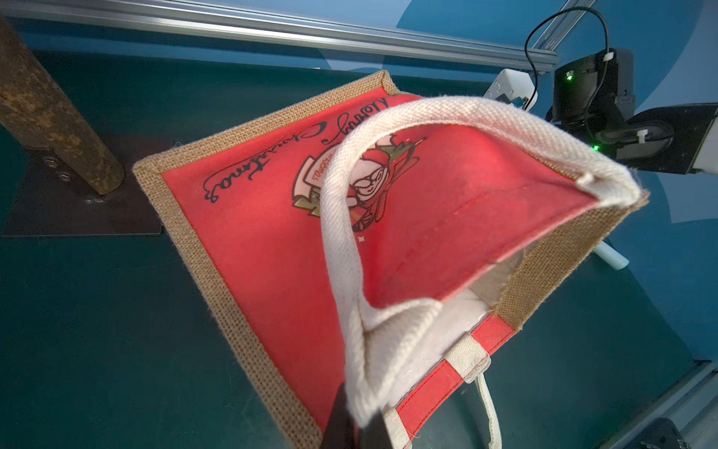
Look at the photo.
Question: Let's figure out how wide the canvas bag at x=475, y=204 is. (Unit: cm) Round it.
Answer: 16 centimetres.

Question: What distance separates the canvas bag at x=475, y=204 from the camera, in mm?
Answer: 83 millimetres.

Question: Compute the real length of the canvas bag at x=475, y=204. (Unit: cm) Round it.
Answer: 29 centimetres.

